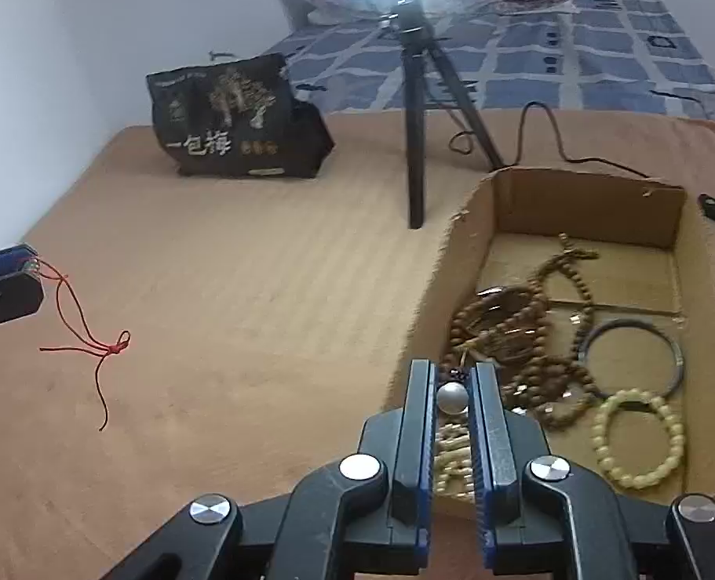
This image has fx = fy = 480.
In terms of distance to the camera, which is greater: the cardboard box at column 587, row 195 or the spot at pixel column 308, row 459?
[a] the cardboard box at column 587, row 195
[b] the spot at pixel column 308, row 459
a

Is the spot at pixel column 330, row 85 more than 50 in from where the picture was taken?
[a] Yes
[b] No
b

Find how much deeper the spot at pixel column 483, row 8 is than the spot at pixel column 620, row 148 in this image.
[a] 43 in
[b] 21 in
b

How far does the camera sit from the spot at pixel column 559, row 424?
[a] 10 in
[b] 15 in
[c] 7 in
a

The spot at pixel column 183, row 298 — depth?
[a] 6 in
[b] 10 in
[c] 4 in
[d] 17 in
d

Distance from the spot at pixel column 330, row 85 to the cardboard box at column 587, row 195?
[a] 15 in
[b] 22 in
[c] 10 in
b

